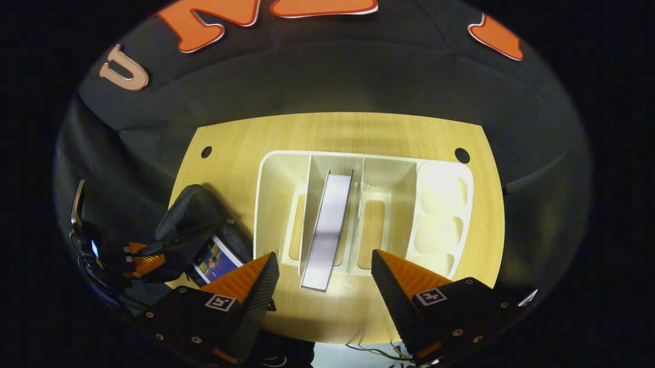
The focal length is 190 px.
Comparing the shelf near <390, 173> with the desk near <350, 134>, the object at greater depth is the desk.
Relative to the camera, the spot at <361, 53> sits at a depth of 247mm.
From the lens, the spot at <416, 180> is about 236mm away.
